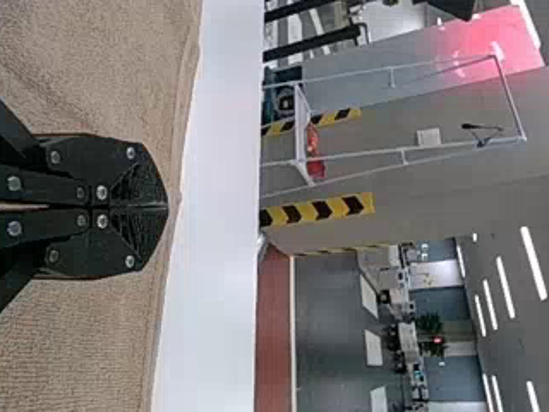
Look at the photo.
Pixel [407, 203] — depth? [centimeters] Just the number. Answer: 208.2
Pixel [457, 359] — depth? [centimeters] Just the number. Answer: 1168.0
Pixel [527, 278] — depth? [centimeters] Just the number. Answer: 582.9
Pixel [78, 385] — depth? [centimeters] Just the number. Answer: 20.2
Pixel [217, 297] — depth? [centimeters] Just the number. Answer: 36.6
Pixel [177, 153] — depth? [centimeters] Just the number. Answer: 32.4
